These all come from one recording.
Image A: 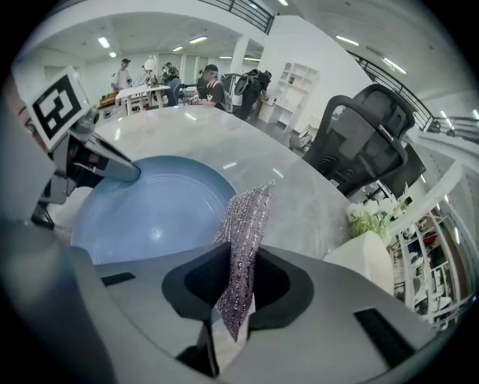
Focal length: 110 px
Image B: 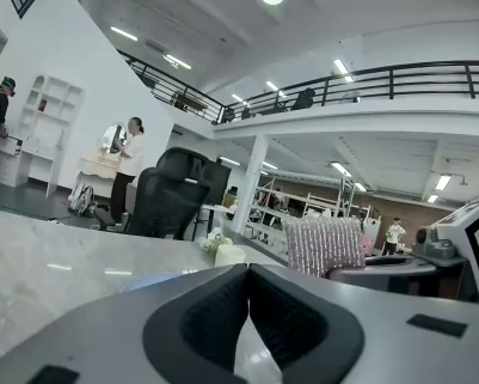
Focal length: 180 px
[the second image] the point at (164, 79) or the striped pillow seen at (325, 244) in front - The striped pillow seen at (325, 244)
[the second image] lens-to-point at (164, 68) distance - 4.491 m
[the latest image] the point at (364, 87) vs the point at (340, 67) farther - The point at (340, 67)
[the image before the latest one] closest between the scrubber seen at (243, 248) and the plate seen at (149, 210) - The scrubber
